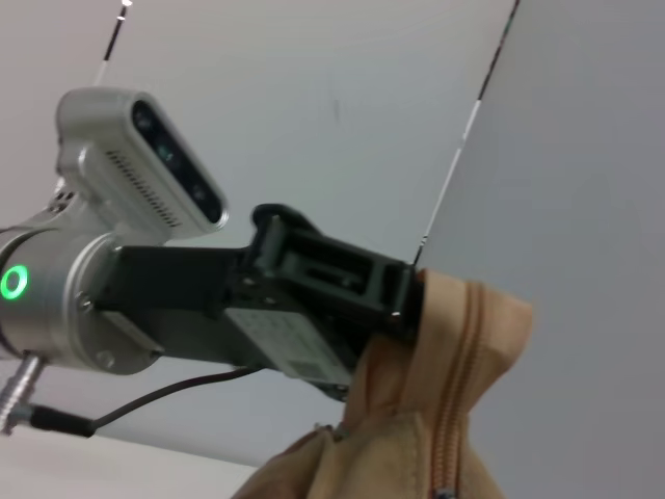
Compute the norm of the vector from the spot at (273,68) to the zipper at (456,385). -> 22.8 inches
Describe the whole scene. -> A silver robot arm with a glowing green ring light reaches in from the left, with a camera mounted on it and a black gripper at its end. The gripper is holding a tan piece of fabric with a zipper. Behind it is a plain grayish-white background, with two thin black-and-white lines running diagonally across it.
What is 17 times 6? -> 102
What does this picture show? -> A robot arm with a black gripper is holding up a tan fabric item with a zipper in front of a plain pale background.
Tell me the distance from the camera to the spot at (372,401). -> 7.4 inches
